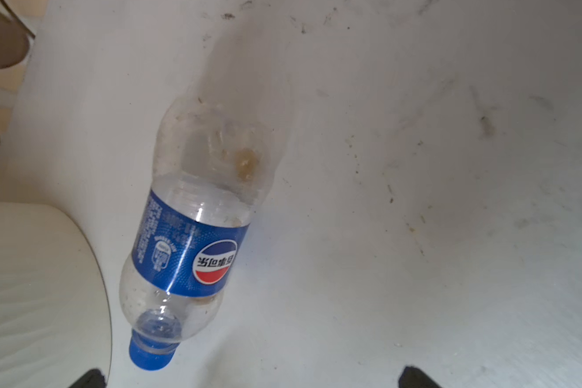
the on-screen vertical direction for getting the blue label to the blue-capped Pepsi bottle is up
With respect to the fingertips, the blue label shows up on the left side of the frame.
